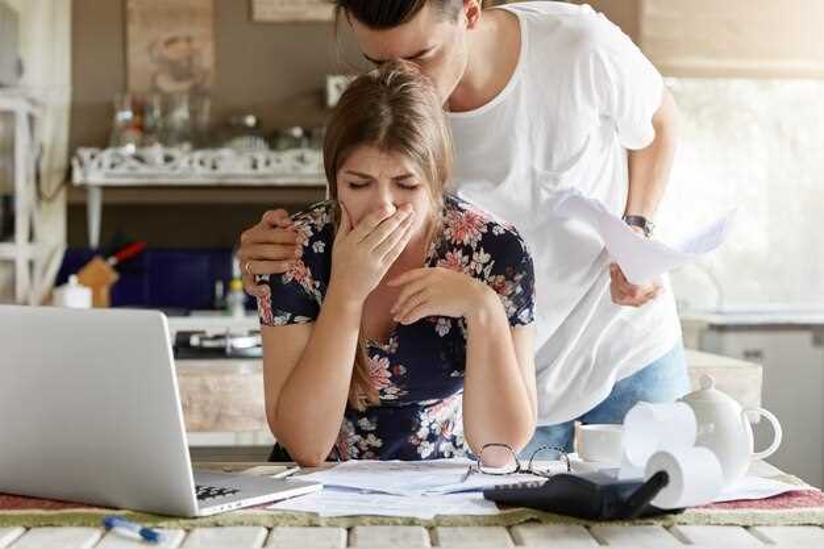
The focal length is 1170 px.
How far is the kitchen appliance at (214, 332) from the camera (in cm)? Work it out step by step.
Edge pixels: (171, 336), (260, 335)
Actual size: about 27.2 cm
Size in pixels = sqrt((260 - 171)^2 + (336 - 335)^2) = 89 px
Distance = focal length * actual size / size in pixels = 1170 * 27.2 / 89 = 357.6 cm
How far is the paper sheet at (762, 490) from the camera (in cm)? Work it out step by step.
Edge pixels: (718, 495), (811, 487)
Actual size: about 10.9 cm
Size in pixels = sqrt((811 - 718)^2 + (495 - 487)^2) = 93 px
Distance = focal length * actual size / size in pixels = 1170 * 10.9 / 93 = 137.1 cm
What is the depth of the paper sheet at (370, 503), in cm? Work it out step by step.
Edge pixels: (272, 504), (501, 512)
Actual size: about 24.9 cm
Size in pixels = sqrt((501 - 272)^2 + (512 - 504)^2) = 229 px
Distance = focal length * actual size / size in pixels = 1170 * 24.9 / 229 = 127.2 cm
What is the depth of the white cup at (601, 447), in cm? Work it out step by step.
Edge pixels: (574, 444), (622, 444)
Actual size: about 6.1 cm
Size in pixels = 622 - 574 = 48 px
Distance = focal length * actual size / size in pixels = 1170 * 6.1 / 48 = 148.7 cm
